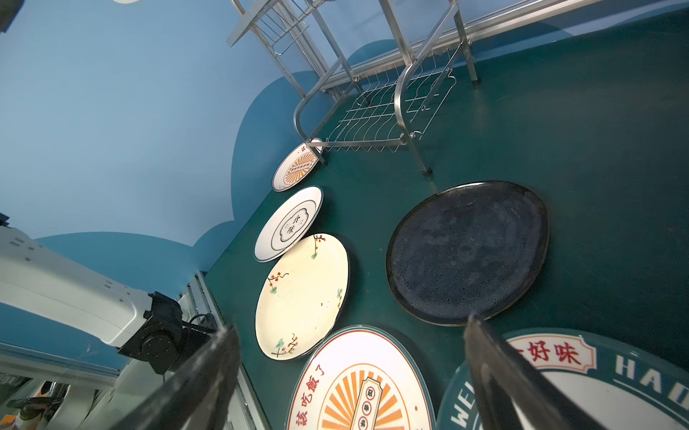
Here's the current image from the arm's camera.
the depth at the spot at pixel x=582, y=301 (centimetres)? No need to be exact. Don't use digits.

twenty-two centimetres

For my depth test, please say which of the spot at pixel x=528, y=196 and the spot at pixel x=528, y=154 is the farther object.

the spot at pixel x=528, y=154

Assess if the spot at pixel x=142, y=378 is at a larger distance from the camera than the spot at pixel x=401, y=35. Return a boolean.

true

